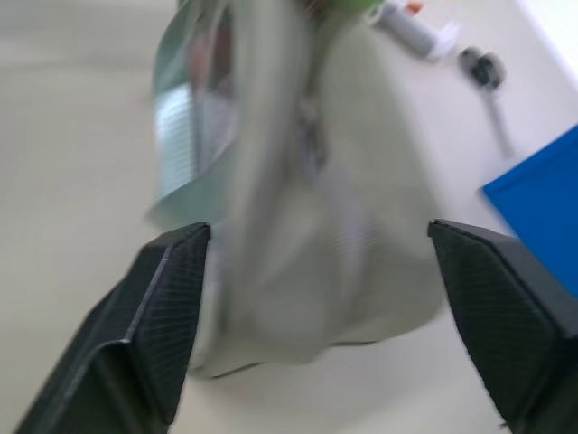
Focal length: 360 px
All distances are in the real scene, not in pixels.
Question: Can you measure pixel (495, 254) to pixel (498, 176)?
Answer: Roughly 36.5 centimetres

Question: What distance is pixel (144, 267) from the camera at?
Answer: Roughly 7.0 centimetres

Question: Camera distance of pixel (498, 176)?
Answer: Roughly 38.1 centimetres

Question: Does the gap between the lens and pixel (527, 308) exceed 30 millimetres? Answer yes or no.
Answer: Yes

